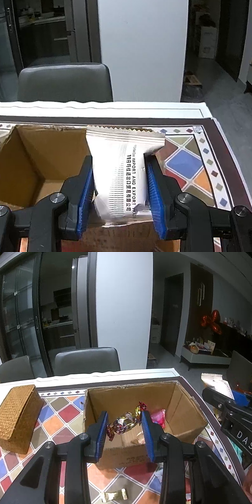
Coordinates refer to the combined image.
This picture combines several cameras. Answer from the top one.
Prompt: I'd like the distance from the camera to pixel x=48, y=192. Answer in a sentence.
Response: Pixel x=48, y=192 lies at roughly 0.349 m from the camera.

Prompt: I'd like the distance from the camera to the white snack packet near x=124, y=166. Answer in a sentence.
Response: The white snack packet near x=124, y=166 lies at roughly 0.103 m from the camera.

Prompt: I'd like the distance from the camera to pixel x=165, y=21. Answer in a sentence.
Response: Pixel x=165, y=21 lies at roughly 1.121 m from the camera.

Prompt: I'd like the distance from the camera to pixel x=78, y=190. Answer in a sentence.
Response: Pixel x=78, y=190 lies at roughly 0.084 m from the camera.

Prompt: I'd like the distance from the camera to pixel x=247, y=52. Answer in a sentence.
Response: Pixel x=247, y=52 lies at roughly 1.992 m from the camera.

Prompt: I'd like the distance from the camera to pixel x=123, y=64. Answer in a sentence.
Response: Pixel x=123, y=64 lies at roughly 1.324 m from the camera.

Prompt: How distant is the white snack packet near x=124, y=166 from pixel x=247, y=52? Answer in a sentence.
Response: Taking depth into account, pixel x=247, y=52 and the white snack packet near x=124, y=166 are 2.618 m apart.

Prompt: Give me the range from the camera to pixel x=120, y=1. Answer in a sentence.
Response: Pixel x=120, y=1 appears at a camera distance of 1.050 m.

